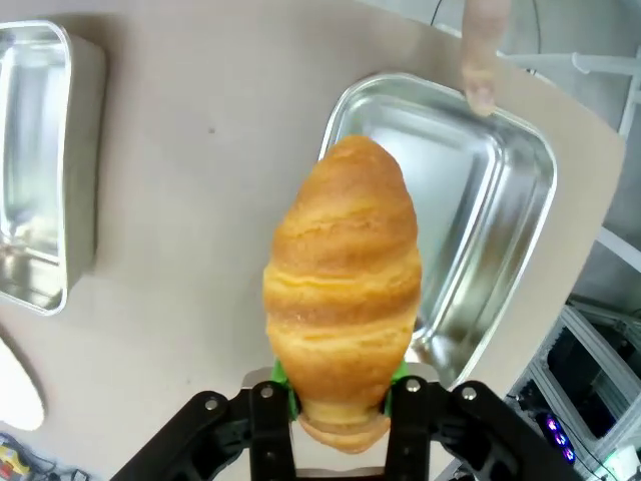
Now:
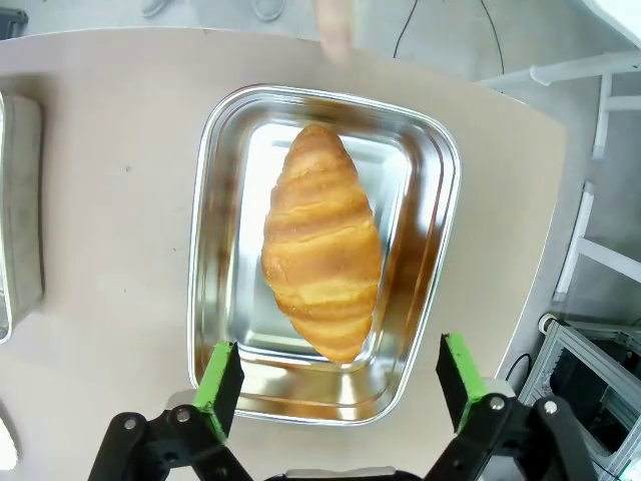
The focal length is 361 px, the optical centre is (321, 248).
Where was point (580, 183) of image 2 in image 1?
hidden
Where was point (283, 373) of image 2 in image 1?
hidden
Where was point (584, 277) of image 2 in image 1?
[592, 260]
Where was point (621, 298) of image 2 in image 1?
[624, 286]
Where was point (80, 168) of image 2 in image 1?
[150, 126]
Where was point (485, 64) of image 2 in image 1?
[522, 39]
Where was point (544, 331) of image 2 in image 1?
hidden
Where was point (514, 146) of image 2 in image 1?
[583, 155]
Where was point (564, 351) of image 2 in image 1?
[565, 330]
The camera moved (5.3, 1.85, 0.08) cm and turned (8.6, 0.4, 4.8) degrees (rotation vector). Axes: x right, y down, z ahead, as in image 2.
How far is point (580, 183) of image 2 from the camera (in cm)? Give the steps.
Same point in image 1: hidden, so can't triangulate
Estimated depth ≈ 114.4 cm
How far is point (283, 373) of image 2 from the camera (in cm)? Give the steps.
Same point in image 1: hidden, so can't triangulate
Estimated depth ≈ 23.9 cm
